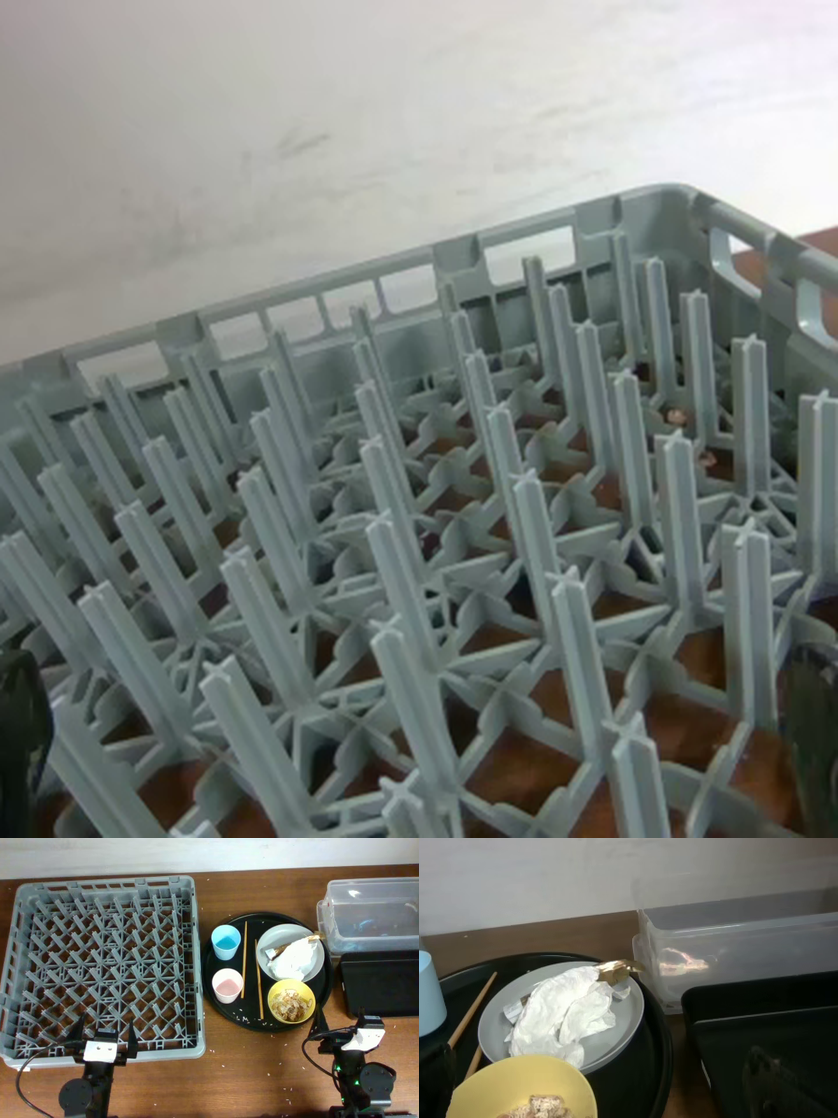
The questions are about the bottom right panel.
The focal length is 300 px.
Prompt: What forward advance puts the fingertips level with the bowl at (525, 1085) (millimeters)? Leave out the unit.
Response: 114

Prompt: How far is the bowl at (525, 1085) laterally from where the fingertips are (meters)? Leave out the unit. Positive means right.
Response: -0.062

